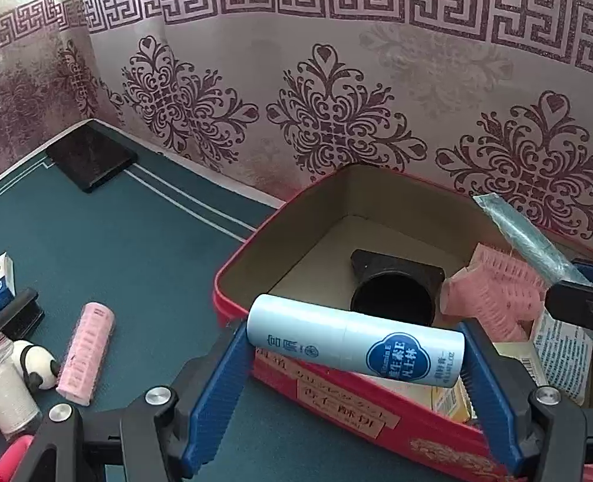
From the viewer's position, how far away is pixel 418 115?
23.3 centimetres

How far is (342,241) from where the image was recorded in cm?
29.7

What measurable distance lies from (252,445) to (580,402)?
20.4 centimetres

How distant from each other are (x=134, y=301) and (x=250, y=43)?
0.225m

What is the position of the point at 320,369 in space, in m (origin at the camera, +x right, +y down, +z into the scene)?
(0.010, 0.057, 0.155)

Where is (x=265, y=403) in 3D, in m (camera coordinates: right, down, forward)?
(-0.021, 0.099, 0.206)

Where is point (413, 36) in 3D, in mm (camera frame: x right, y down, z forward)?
(69, -129, 192)

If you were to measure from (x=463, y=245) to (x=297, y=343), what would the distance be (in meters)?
0.221

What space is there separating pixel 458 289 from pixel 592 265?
8.5 cm

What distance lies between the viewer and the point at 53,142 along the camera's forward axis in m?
0.428

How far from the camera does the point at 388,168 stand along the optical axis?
0.924 feet

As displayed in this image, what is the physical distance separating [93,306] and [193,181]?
6.99 inches

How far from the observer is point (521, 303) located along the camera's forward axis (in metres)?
0.210

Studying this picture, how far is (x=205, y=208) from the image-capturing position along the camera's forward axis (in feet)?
1.102

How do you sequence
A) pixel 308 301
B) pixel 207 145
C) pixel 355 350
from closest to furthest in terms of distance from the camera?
pixel 355 350 → pixel 308 301 → pixel 207 145

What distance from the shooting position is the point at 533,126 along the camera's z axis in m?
0.186

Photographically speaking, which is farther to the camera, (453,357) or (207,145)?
(207,145)

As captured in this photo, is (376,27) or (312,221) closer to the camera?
(376,27)

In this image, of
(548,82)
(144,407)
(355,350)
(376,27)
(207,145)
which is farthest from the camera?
(207,145)

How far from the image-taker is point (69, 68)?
17.76 inches

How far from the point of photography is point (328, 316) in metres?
0.110

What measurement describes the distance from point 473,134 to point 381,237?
0.120 meters

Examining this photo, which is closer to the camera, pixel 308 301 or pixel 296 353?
pixel 296 353
